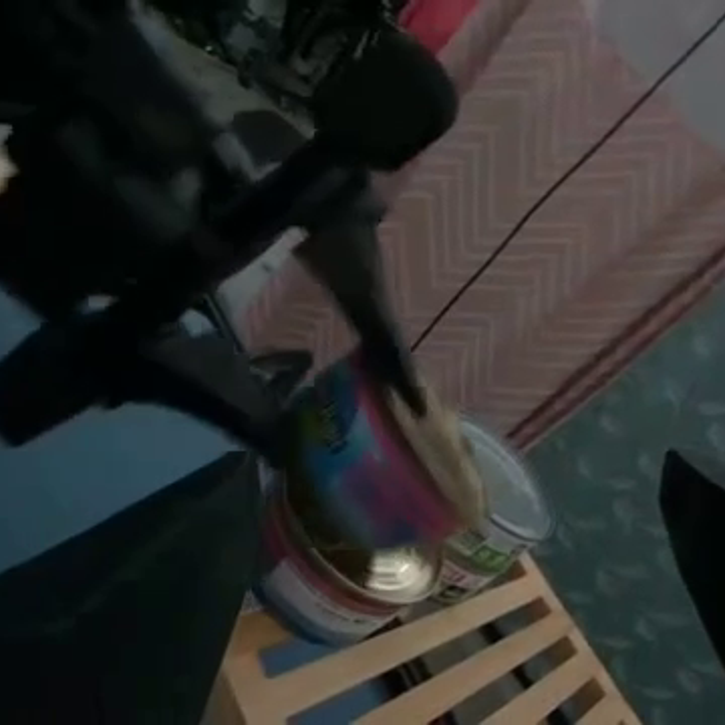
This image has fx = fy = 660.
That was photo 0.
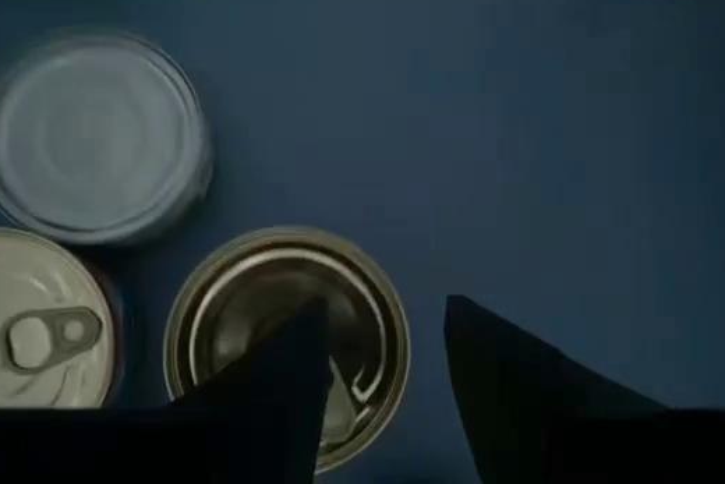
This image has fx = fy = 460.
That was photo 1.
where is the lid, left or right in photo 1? Left.
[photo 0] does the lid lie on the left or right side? Right.
